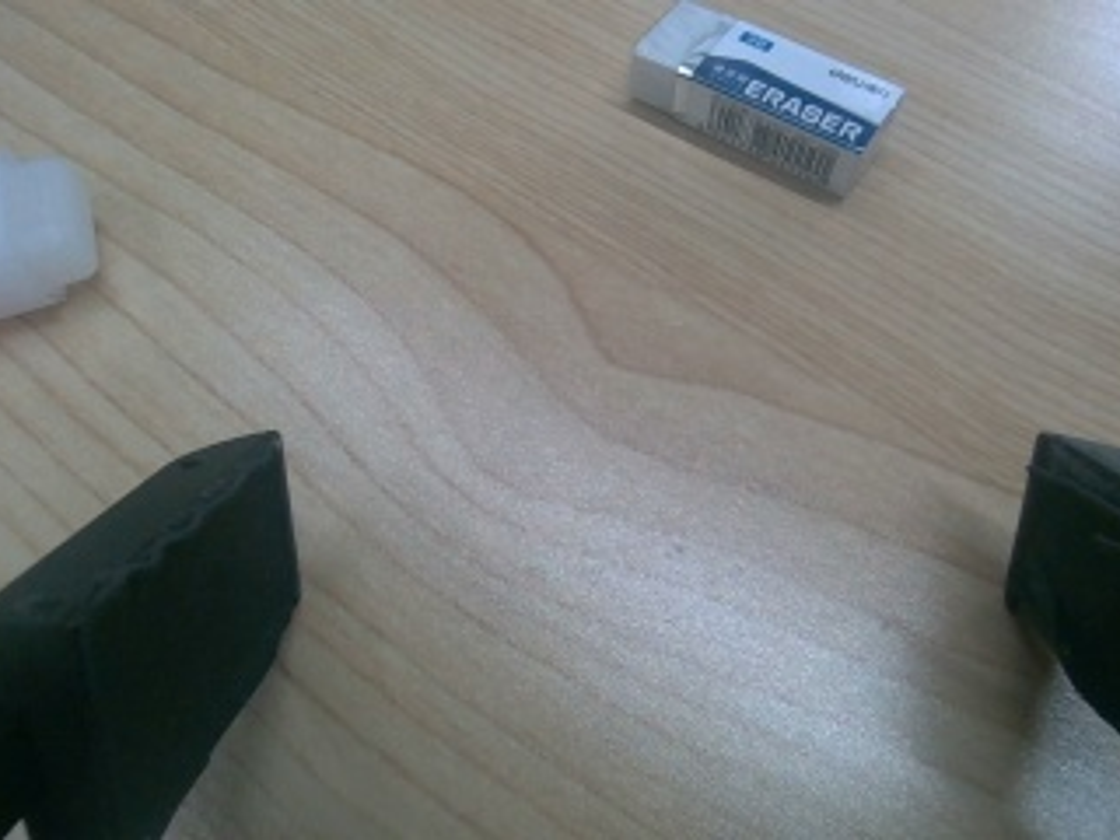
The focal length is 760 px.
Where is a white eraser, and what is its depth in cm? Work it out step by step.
Location: (768, 96)
Endpoints: (640, 39), (877, 144)
Size in the image = √((877 - 640)² + (144 - 39)²) = 259 px
True size ≈ 4.4 cm
Depth = focal length × true size / size in the image = 760 × 4.4 / 259 = 12.9 cm
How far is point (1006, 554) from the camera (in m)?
0.100
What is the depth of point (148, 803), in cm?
6.2
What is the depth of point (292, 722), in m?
0.090
